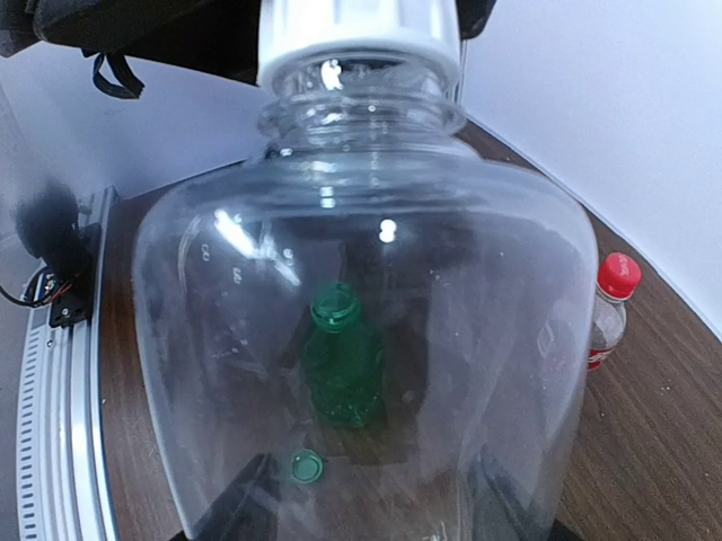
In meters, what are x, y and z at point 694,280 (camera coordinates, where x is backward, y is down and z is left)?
(-0.392, 0.016, -0.451)

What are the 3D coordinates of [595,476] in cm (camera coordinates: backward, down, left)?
(-26.7, 18.8, -20.6)

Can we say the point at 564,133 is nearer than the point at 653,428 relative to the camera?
No

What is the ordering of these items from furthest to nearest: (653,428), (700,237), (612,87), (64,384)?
(612,87) → (700,237) → (64,384) → (653,428)

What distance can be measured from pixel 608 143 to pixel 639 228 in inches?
5.26

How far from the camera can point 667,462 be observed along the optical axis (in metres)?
0.261

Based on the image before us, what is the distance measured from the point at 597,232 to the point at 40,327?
794 mm

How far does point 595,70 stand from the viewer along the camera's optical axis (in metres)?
0.443

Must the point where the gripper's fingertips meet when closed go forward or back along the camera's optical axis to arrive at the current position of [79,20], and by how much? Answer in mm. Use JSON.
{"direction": "back", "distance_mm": 45}

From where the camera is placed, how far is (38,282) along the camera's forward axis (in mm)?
439

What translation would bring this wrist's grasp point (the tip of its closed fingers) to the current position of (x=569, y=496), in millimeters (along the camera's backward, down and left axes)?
(-167, 143, -174)

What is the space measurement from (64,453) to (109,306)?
0.198 metres

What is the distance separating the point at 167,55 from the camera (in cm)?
8.5

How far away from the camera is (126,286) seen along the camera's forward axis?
1.417 ft

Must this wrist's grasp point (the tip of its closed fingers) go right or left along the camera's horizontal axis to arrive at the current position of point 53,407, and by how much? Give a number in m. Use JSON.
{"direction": "left", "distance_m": 0.352}

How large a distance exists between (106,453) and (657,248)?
2.375ft

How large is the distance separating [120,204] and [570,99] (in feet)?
2.519

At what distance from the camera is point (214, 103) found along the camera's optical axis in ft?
1.869

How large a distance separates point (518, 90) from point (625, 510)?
653mm

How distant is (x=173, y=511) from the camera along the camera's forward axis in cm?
25.7

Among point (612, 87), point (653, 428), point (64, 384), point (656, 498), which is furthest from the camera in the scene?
point (612, 87)

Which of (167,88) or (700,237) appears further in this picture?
(167,88)

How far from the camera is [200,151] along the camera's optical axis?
61.3 centimetres

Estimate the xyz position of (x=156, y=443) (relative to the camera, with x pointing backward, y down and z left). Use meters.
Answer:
(-0.298, 0.166, 0.199)

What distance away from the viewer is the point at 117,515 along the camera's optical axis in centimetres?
24.5

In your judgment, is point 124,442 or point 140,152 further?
point 140,152

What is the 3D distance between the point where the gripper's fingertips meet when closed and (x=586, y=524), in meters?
0.288
